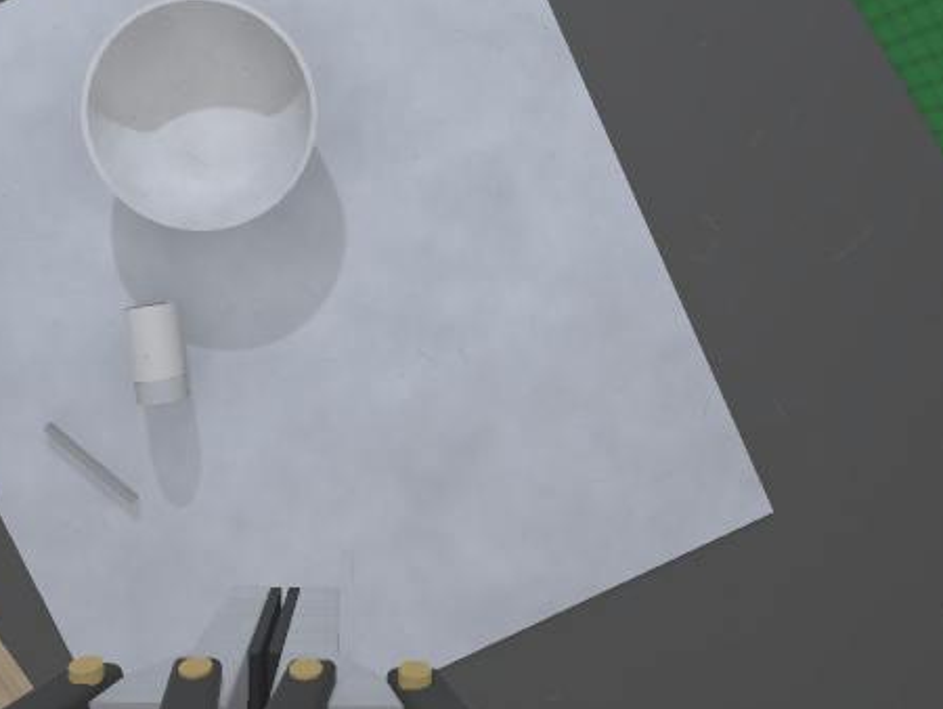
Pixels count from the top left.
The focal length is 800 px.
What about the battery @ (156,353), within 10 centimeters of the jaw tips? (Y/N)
N.
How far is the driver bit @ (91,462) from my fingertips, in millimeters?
319 millimeters.
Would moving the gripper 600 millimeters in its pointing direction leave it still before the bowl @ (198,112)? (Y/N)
N.
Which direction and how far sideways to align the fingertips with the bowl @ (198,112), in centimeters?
8.7 centimeters left.
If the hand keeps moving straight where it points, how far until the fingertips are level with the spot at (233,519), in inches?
11.3 inches.
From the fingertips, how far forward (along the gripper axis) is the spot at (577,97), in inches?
11.6 inches.
